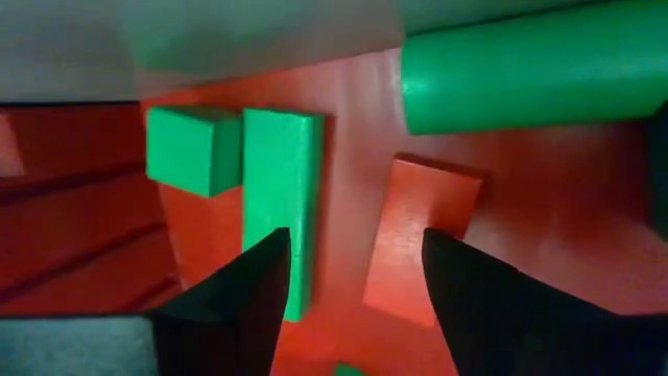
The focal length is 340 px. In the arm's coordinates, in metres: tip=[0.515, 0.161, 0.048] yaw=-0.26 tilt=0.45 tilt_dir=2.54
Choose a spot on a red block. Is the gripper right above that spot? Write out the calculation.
Red block: at (432, 193)
Going straight down, the gripper lands at: (387, 222)
Gap right in the picture ≈ 0.016 m
Gap up in the picture ≈ 0.014 m
Picture right, in the arm's axes = (cos(yaw), sin(yaw)) = (cos(-0.26), sin(-0.26)) = (0.966, -0.257)
Picture up, in the arm's axes = (-sin(yaw), cos(yaw)) = (0.257, 0.966)
Move = gap right · picture right + gap up · picture up = 0.016 · (0.966, -0.257) + 0.014 · (0.257, 0.966) = (0.019, 0.009) m
Goal = tip + move = (0.515, 0.161) + (0.019, 0.009) = (0.534, 0.170) m
Distance to move = √(0.019² + 0.009²) = 0.021 m
Lined up (within 0.02 m)? 0.021 ≥ 0.02, so no
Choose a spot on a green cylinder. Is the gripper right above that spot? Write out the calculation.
Green cylinder: at (565, 67)
Going straight down, the gripper lands at: (387, 222)
Gap right in the picture ≈ 0.049 m
Gap up in the picture ≈ 0.053 m
Picture right, in the arm's axes = (cos(yaw), sin(yaw)) = (cos(-0.26), sin(-0.26)) = (0.966, -0.257)
Picture up, in the arm's axes = (-sin(yaw), cos(yaw)) = (0.257, 0.966)
Move = gap right · picture right + gap up · picture up = 0.049 · (0.966, -0.257) + 0.053 · (0.257, 0.966) = (0.061, 0.039) m
Goal = tip + move = (0.515, 0.161) + (0.061, 0.039) = (0.576, 0.200) m
Distance to move = √(0.061² + 0.039²) = 0.072 m
Lined up (within 0.02 m)? 0.072 ≥ 0.02, so no
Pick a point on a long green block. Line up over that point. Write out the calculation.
Long green block: at (284, 134)
Going straight down, the gripper lands at: (387, 222)
Gap right in the picture ≈ -0.039 m
Gap up in the picture ≈ 0.034 m
Picture right, in the arm's axes = (cos(yaw), sin(yaw)) = (cos(-0.26), sin(-0.26)) = (0.966, -0.257)
Picture up, in the arm's axes = (-sin(yaw), cos(yaw)) = (0.257, 0.966)
Move = gap right · picture right + gap up · picture up = -0.039 · (0.966, -0.257) + 0.034 · (0.257, 0.966) = (-0.029, 0.043) m
Goal = tip + move = (0.515, 0.161) + (-0.029, 0.043) = (0.486, 0.204) m
Distance to move = √((-0.029)² + 0.043²) = 0.052 m
Already lined up (within 0.02 m)? 0.052 ≥ 0.02, so no
